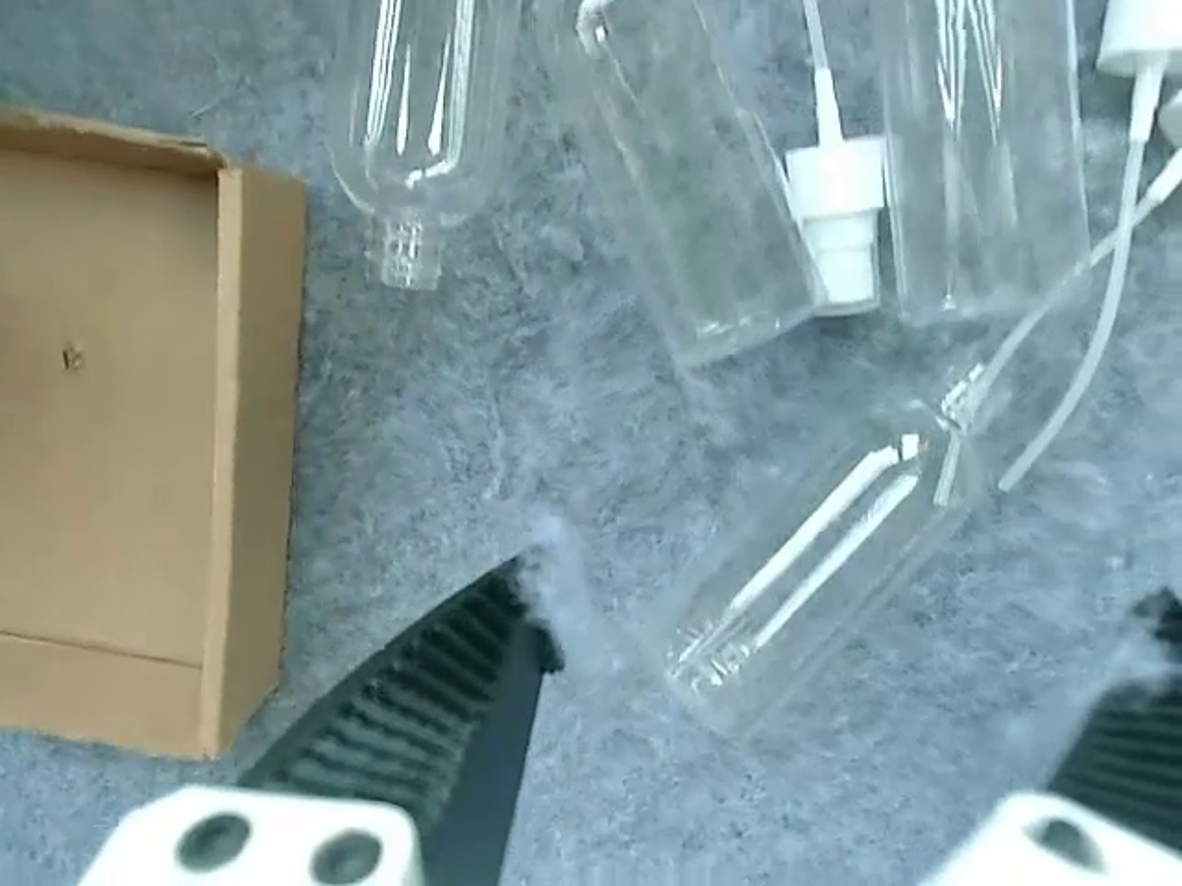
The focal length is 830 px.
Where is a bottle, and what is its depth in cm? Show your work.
Pixel: (425, 65)
Edge pixels: (329, 128), (503, 149)
Size in the image = √((503 − 329)² + (149 − 128)²) = 175 px
Physical size ≈ 4.8 cm
Depth = focal length × physical size ÷ size in the image = 830 × 4.8 ÷ 175 = 22.8 cm
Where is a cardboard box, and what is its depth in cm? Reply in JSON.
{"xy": [154, 253], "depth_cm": 23.4}
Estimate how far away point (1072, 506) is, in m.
0.232
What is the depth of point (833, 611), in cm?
24.4
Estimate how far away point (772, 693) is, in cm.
25.1
